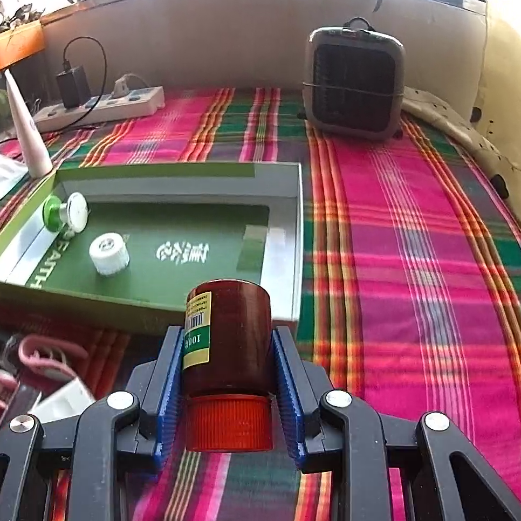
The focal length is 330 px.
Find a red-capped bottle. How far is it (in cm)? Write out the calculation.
Pixel: (228, 367)
Edges: (183, 365), (273, 365)
Apparent size = 273 − 183 = 90 px
Physical size ≈ 2.8 cm
Depth = focal length × physical size / apparent size = 330 × 2.8 / 90 = 10.3 cm
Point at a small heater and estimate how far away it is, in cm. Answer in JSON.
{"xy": [354, 69], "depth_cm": 30.7}
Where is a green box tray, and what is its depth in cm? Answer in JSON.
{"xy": [192, 223], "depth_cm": 27.1}
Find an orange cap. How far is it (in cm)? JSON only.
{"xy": [219, 423], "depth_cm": 8.8}
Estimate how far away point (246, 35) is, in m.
0.488
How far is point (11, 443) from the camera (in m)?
0.056
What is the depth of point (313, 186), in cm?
29.7
